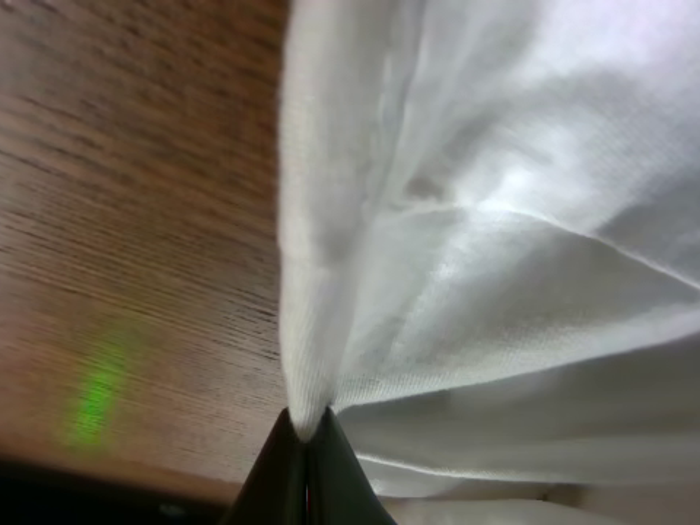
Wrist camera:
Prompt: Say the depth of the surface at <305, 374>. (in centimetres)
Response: ~9.7 cm.

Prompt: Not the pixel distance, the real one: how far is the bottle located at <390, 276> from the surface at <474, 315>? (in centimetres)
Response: Not in frame.

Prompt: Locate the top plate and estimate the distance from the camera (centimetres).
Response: Not visible.

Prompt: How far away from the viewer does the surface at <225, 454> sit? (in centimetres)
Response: ~13.1 cm.

